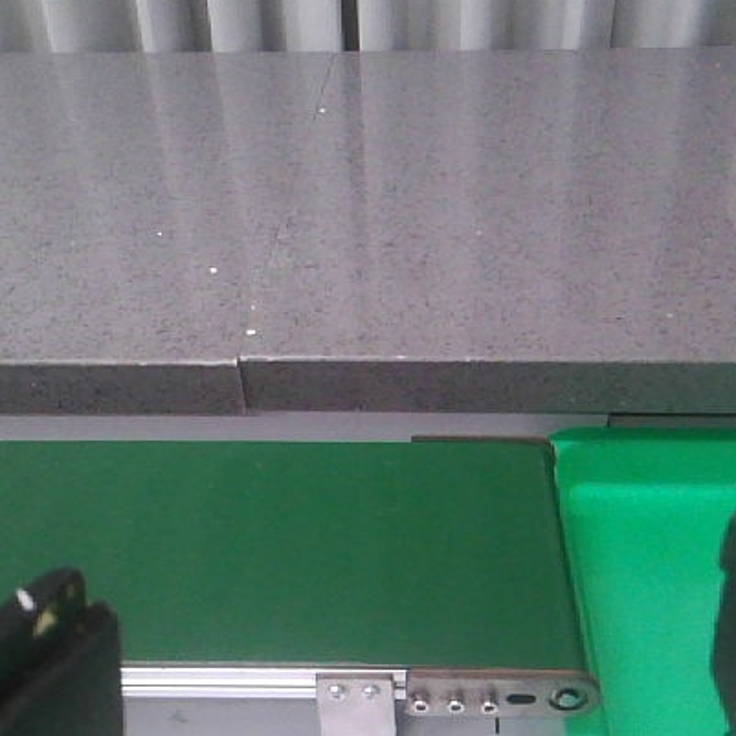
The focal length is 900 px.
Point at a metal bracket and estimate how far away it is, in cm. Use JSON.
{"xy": [356, 703], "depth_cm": 39.4}
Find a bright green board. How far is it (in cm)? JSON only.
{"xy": [272, 555], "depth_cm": 43.8}
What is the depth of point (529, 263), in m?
0.621
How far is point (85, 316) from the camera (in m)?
0.573
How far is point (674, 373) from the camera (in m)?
0.526
